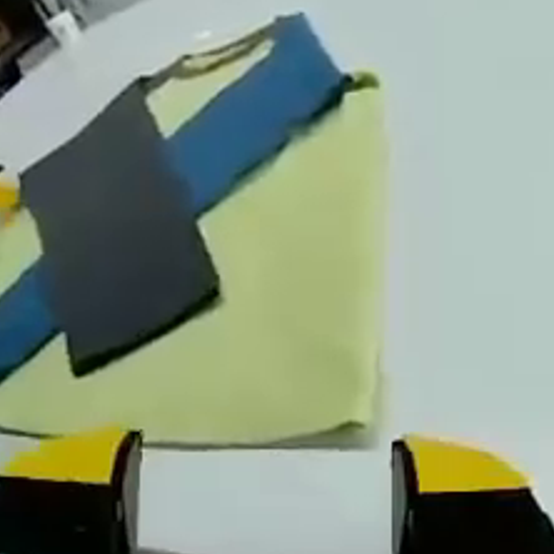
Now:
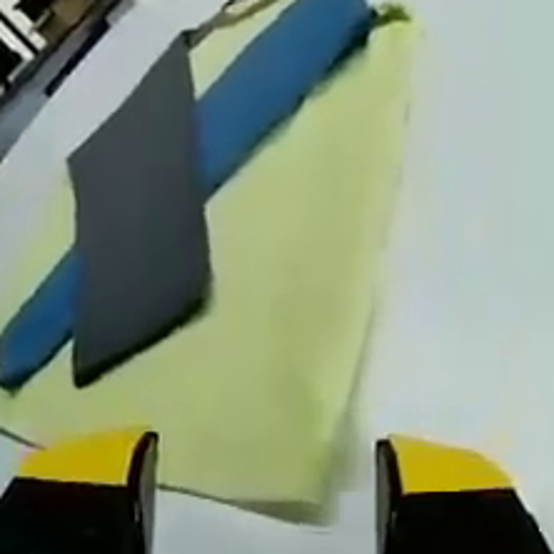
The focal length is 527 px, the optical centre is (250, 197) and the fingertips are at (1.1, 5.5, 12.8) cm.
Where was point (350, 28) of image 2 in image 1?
[325, 90]
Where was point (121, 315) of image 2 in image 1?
[116, 312]
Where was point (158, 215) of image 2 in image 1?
[142, 230]
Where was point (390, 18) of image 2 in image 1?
[363, 84]
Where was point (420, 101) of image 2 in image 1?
[394, 147]
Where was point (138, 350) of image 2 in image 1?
[145, 340]
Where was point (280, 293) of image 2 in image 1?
[291, 295]
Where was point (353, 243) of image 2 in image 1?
[358, 259]
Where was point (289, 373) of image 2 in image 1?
[310, 361]
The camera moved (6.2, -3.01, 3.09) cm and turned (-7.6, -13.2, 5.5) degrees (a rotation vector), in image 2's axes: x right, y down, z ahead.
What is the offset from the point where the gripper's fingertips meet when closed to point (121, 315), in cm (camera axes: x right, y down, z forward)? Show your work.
Match in image 1: (116, 312)
Lens distortion: small
Corrected for the turn = (116, 312) rotated by (7.6, 13.2, -5.5) degrees = (249, 244)
Shift in x = 249 - 121 = 128 px
Pixels from centre = 249 - 250 = -1 px
Depth = (focal length × move right - pixels from centre × move ahead) / shift = (527 × 6.2 - (-1) × 3.09) / 128 = (3267.4 - (-3.09)) / 128 = 3270.49 / 128 = 25.6 cm
Right of the camera ≈ -6.5 cm
Down from the camera ≈ 5.9 cm
From the fingertips = (right, down, depth) - fingertips = (-6.5, 5.9, 25.6) - (1.1, 5.5, 12.8) = (-7.6, 0.4, 12.8) cm
Would the fingertips close on that exact spot? no
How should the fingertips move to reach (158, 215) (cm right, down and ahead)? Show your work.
Match in image 1: (142, 230)
Lens distortion: small
Corrected for the turn = (142, 230) rotated by (7.6, 13.2, -5.5) degrees = (265, 164)
Shift in x = 265 - 158 = 107 px
Pixels from centre = 265 - 250 = 15 px
Depth = (focal length × move right - pixels from centre × move ahead) / shift = (527 × 6.2 - 15 × 3.09) / 107 = (3267.4 - 46.35) / 107 = 3221.05 / 107 = 30.1 cm
Right of the camera = (x - centre x) × depth / focal length = (158 - 250) × 30.1 / 527 = -5.3 cm
Down from the camera = (y - centre y) × depth / focal length = (215 - 197) × 30.1 / 527 = 1.0 cm
From the fingertips = (right, down, depth) - fingertips = (-5.3, 1.0, 30.1) - (1.1, 5.5, 12.8) = (-6.4, -4.5, 17.3) cm
Would the fingertips close on that exact spot? no
